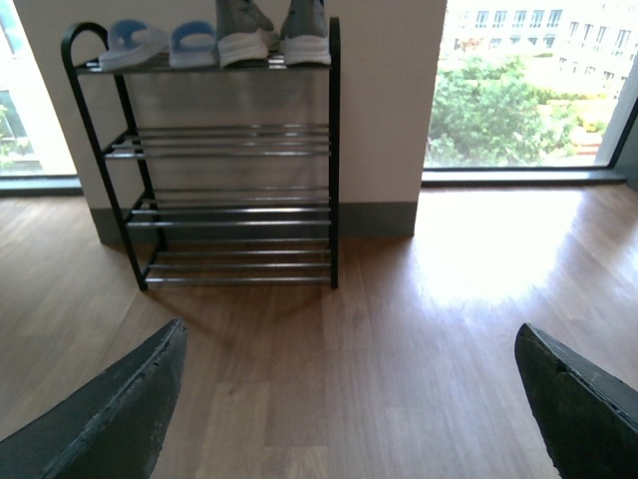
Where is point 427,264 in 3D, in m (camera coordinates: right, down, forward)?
(0.281, 0.054, 1.035)

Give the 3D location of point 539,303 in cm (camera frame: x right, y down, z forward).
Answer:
(50.9, 13.7, 91.0)

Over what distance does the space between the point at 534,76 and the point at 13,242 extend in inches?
65.32

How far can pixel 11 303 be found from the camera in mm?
919

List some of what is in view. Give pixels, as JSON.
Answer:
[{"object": "whole rack", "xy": [230, 140]}]

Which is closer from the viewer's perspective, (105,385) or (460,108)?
(105,385)

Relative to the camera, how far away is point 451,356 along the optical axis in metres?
0.781

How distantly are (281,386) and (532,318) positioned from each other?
0.566 meters

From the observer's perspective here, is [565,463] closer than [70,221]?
Yes

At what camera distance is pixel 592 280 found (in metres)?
0.984

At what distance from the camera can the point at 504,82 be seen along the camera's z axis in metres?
1.268

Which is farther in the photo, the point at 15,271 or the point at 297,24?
the point at 15,271

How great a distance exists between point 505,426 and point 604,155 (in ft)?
3.901

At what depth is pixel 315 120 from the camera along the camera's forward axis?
0.955 m

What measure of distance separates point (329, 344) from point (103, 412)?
2.511ft

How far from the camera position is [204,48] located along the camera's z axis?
0.666 m

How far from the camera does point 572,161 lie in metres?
1.417

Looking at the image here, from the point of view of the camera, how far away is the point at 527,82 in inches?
49.94
